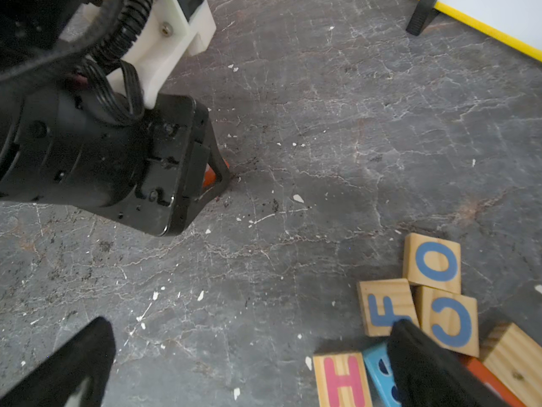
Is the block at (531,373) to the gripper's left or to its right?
right
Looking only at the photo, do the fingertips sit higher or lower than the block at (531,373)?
higher
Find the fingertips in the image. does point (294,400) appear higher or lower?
lower
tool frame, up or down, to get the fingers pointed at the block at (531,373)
down
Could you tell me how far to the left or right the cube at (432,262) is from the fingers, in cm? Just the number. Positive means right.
+11.3
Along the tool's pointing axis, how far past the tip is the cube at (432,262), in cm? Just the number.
7.7
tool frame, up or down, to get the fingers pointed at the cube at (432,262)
down
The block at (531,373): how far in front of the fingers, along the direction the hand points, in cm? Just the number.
3.0
